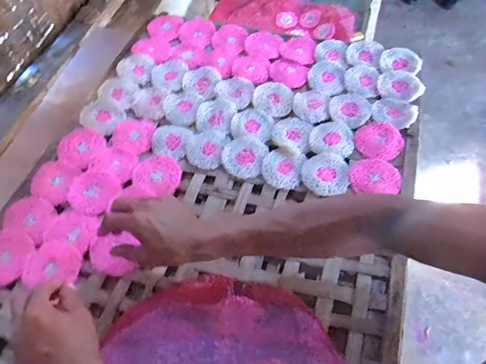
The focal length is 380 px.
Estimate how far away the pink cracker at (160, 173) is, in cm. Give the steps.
Edge pixels: (139, 162), (178, 185)
Physical size: about 7.5 cm
Apparent size = sqrt((178 - 139)^2 + (185 - 162)^2) = 45 px
Distance = focal length * physical size / apparent size = 380 * 7.5 / 45 = 63.3 cm
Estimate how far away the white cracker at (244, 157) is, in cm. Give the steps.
Edge pixels: (222, 152), (268, 152)
Physical size: about 7.9 cm
Apparent size = 268 - 222 = 46 px
Distance = focal length * physical size / apparent size = 380 * 7.9 / 46 = 65.3 cm
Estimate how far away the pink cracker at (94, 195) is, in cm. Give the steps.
Edge pixels: (68, 191), (120, 191)
Physical size: about 8.4 cm
Apparent size = 120 - 68 = 52 px
Distance = focal length * physical size / apparent size = 380 * 8.4 / 52 = 61.4 cm
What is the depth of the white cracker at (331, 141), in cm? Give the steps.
Edge pixels: (308, 139), (353, 139)
Physical size: about 7.7 cm
Apparent size = 353 - 308 = 45 px
Distance = focal length * physical size / apparent size = 380 * 7.7 / 45 = 65.0 cm
